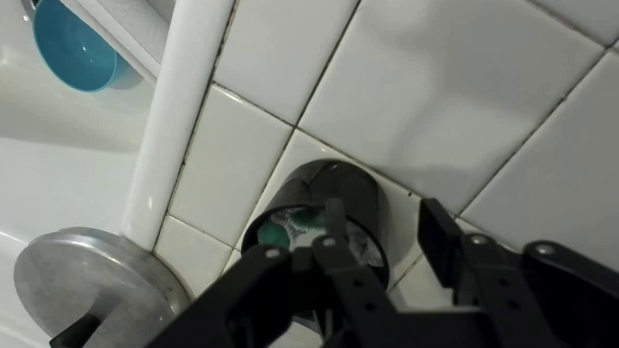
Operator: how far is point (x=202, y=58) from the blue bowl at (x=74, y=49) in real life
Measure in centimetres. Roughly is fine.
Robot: around 31cm
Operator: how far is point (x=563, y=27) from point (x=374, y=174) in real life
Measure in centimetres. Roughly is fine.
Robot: around 12cm
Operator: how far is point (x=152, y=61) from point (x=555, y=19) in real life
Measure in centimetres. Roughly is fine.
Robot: around 32cm
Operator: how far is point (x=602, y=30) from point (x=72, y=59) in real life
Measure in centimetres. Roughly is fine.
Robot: around 48cm
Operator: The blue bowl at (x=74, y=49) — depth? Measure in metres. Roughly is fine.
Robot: around 0.44m
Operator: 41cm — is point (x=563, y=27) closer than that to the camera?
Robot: yes
